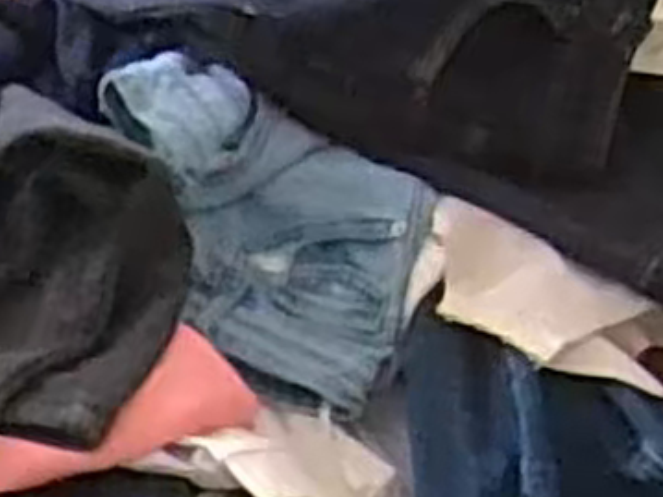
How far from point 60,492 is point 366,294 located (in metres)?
0.197

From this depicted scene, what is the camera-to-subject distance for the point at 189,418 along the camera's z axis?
67.0 centimetres

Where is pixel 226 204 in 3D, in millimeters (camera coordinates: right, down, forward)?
(-58, -24, 782)

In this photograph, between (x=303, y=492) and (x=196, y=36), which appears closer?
(x=303, y=492)

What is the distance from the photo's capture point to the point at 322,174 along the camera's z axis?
2.593 feet

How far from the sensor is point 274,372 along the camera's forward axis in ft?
2.387

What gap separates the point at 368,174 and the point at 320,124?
0.130 ft

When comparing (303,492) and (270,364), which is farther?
(270,364)

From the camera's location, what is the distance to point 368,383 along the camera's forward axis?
736 millimetres

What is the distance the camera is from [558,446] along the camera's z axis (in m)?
0.668

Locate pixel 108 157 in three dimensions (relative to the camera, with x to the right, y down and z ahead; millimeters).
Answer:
(-112, -45, 717)

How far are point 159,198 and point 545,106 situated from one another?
22.7 cm

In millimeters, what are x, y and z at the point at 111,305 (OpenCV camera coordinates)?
(-111, 29, 723)

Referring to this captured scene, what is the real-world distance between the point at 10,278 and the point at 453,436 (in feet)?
0.800

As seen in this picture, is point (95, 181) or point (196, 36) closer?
point (95, 181)

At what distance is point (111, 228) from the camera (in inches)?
28.43

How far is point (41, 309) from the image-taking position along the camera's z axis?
0.730 meters

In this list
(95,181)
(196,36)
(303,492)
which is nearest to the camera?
(303,492)

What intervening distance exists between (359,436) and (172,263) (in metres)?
0.130

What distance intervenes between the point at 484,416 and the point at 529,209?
0.135m

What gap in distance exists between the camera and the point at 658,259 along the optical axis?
73.8 cm

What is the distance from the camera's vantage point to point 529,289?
0.733 m

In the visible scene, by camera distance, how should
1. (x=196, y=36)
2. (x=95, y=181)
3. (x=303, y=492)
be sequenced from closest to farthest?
(x=303, y=492)
(x=95, y=181)
(x=196, y=36)
